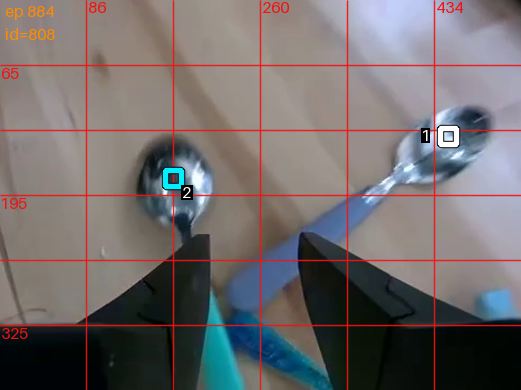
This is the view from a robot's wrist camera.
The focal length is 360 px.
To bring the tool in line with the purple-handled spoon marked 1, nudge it right.
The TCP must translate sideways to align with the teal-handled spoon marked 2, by 4.0 centimeters to the left.
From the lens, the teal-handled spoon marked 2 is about 19.0 centimeters away.
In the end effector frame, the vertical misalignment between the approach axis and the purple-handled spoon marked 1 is 1.5 centimeters up.
